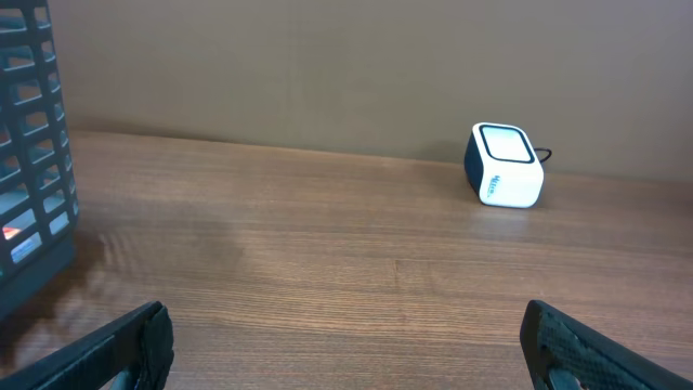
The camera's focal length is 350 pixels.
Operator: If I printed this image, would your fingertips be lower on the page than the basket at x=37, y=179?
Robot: Yes
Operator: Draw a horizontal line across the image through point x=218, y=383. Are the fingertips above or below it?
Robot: Above
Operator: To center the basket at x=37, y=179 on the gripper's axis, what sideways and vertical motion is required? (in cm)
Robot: Left 24.0 centimetres, then down 3.5 centimetres
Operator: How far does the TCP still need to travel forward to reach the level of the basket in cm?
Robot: 17.7 centimetres
